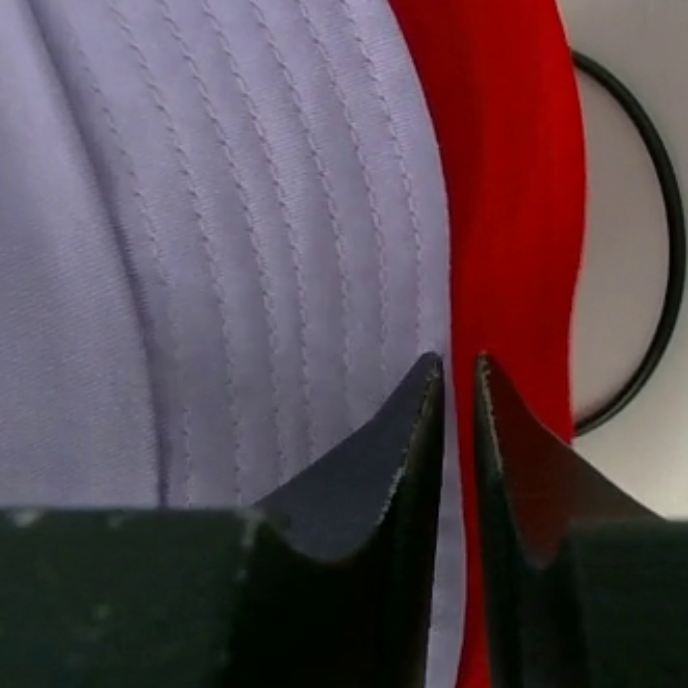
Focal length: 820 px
(1) Toward the lilac brim seen at (104, 188): must the red brim seen at (499, 84) shift left or right in the frame?
Solution: left
(2) Quick check: if the gripper pushes 3 centimetres straight ahead, do the fingertips go beyond the red brim seen at (499, 84)?
Solution: no
